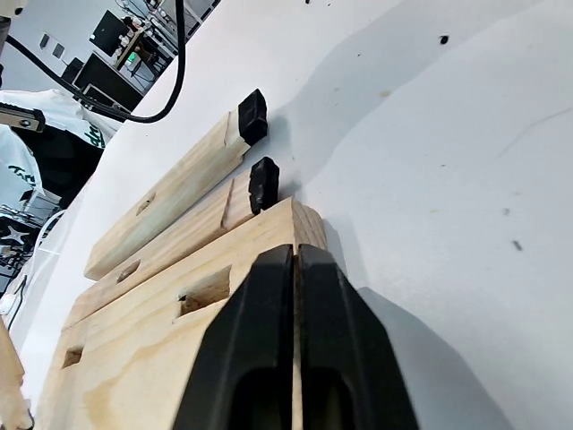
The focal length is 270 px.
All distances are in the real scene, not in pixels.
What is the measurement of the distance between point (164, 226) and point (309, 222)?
0.518 ft

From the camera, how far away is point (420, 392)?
0.074m

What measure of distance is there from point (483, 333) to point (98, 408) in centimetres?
15.9

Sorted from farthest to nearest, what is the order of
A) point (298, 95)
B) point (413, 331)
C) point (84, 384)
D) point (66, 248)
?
point (66, 248)
point (298, 95)
point (84, 384)
point (413, 331)

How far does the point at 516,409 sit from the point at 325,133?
0.138m

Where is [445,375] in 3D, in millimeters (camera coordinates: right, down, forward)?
(41, 38, 72)

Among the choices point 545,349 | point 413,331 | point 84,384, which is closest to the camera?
point 545,349

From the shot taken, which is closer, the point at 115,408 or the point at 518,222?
the point at 518,222

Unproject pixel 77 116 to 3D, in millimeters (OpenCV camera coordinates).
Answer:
(-1067, -584, 1347)

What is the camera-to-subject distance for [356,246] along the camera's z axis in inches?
4.36

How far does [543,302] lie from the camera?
0.214ft

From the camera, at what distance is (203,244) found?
14.8 cm

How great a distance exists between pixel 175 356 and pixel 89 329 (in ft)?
0.370

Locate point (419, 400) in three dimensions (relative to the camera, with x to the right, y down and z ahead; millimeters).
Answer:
(34, 45, 73)

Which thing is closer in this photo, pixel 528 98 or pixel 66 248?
pixel 528 98

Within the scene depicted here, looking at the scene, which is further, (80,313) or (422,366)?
(80,313)

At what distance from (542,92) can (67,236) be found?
715mm

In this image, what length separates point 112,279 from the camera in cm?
20.2

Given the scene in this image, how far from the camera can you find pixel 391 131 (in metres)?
0.122

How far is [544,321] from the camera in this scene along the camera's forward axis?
0.064 meters

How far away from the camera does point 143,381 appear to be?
0.114 m

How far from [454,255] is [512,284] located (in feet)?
0.054

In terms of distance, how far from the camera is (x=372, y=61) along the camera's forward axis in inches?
6.00
